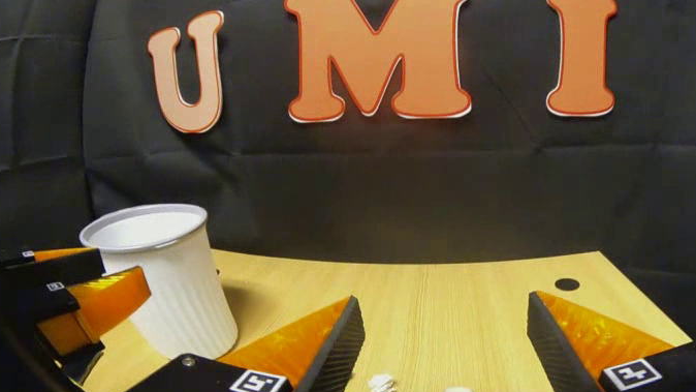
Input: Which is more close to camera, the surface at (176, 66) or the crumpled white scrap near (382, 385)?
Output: crumpled white scrap near (382, 385)
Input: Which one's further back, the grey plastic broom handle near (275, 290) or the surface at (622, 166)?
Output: Grey plastic broom handle not visible.
